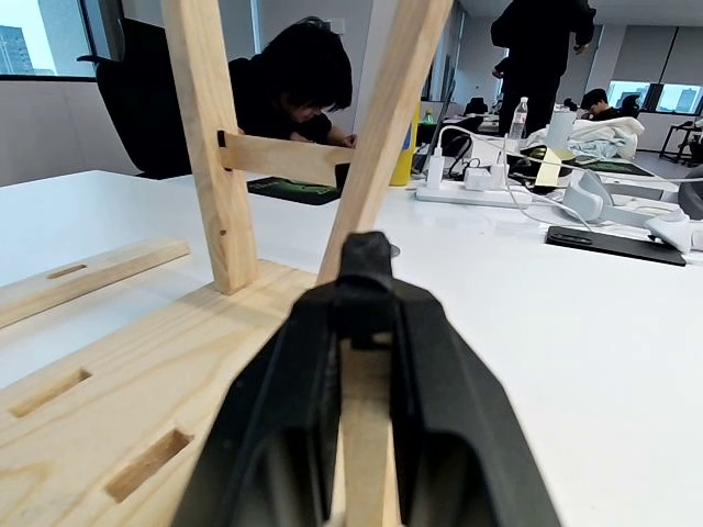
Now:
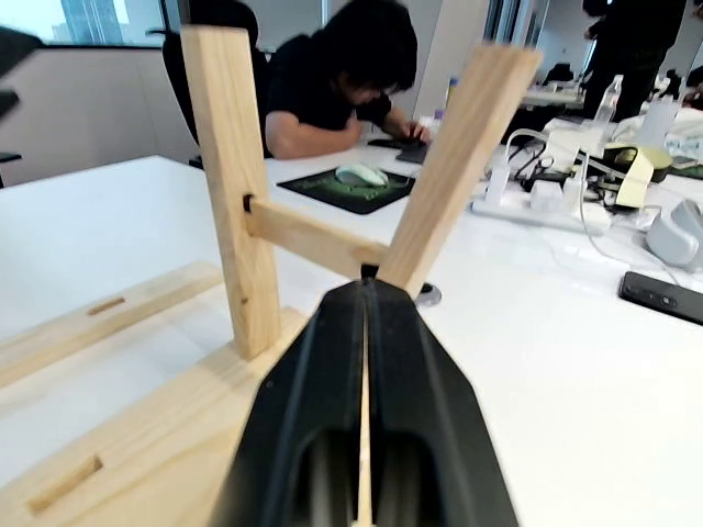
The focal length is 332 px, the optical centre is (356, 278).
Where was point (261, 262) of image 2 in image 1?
[237, 200]
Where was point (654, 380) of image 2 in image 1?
[583, 287]
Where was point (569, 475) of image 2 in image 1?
[527, 348]
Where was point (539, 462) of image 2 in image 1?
[501, 342]
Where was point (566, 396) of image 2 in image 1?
[515, 302]
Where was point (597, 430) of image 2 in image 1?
[543, 320]
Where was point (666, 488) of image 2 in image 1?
[607, 348]
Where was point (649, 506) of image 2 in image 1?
[596, 360]
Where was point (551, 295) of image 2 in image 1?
[492, 245]
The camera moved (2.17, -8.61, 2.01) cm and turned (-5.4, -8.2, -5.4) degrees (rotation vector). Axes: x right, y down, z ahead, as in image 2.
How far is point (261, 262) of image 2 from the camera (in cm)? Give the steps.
Match in image 1: (237, 200)
Lens distortion: small
With the camera's turn undone = (237, 200) rotated by (5.4, 8.2, 5.4) degrees = (295, 161)
Shift in y = 161 − 262 = -101 px
Pixels from centre = 161 − 278 = -117 px
Depth = (focal length × move down − pixels from centre × move ahead) / shift = (332 × (-8.61) − (-117) × 2.01) / (-101) = (-2858.52 − (-235.17)) / (-101) = -2623.35 / (-101) = 26.0 cm
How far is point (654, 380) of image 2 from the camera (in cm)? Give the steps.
Match in image 1: (583, 287)
Lens distortion: small
With the camera's turn undone = (583, 287) rotated by (5.4, 8.2, 5.4) degrees = (660, 281)
Shift in y = 281 − 380 = -99 px
Pixels from centre = 281 − 278 = 3 px
Depth = (focal length × move down − pixels from centre × move ahead) / shift = (332 × (-8.61) − 3 × 2.01) / (-99) = (-2858.52 − 6.03) / (-99) = -2864.55 / (-99) = 28.9 cm
